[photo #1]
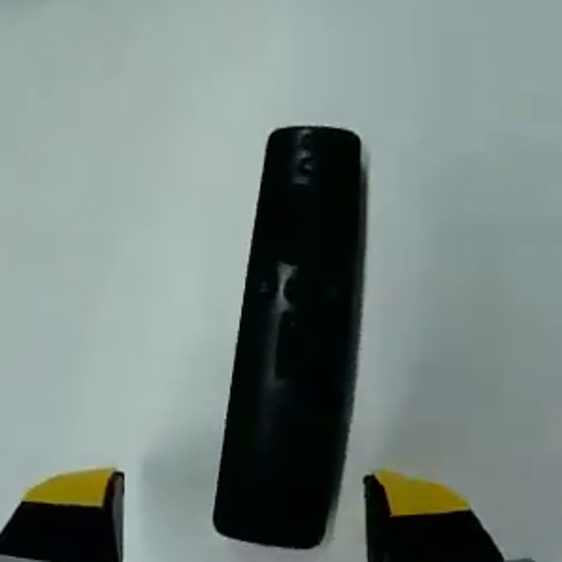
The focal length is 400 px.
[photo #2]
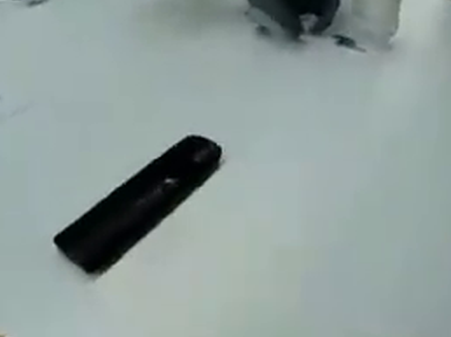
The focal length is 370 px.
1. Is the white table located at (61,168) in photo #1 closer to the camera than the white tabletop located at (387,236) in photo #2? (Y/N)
Y.
